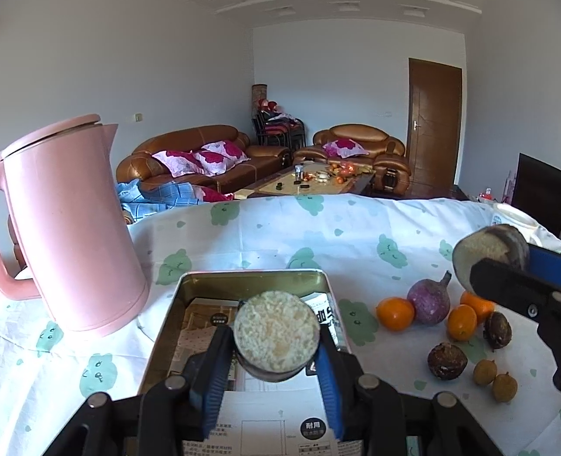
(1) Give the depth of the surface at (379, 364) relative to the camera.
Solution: 8.2 inches
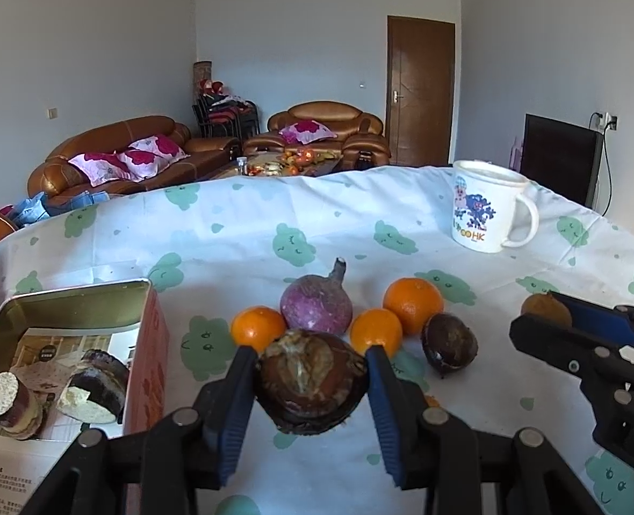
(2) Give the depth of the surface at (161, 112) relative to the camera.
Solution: 129.1 inches
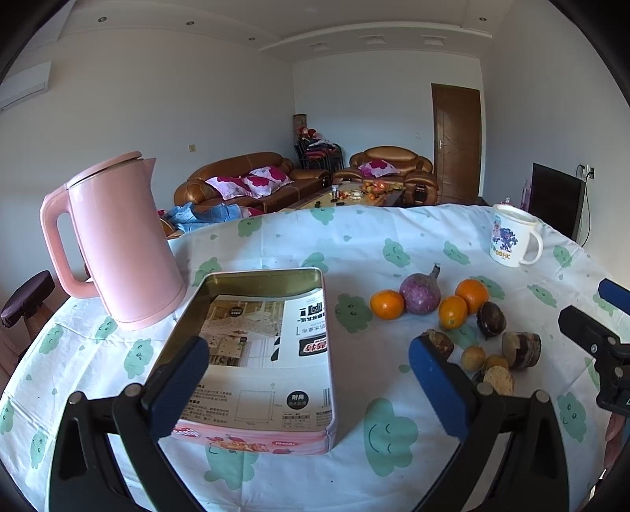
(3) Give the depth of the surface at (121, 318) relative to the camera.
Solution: 10.4 inches
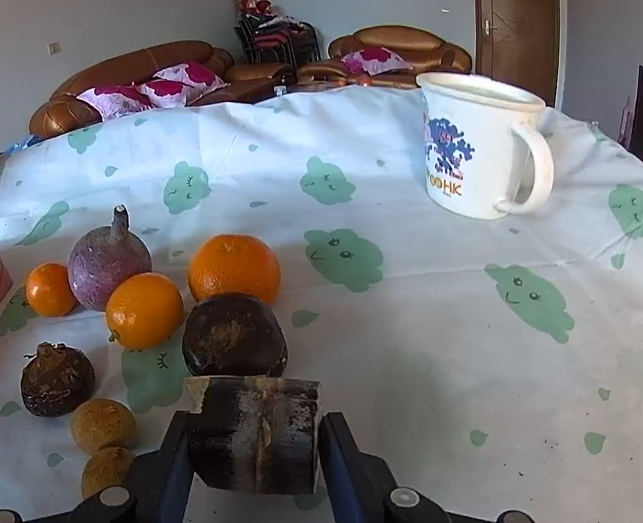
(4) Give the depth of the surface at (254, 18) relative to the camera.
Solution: 134.2 inches
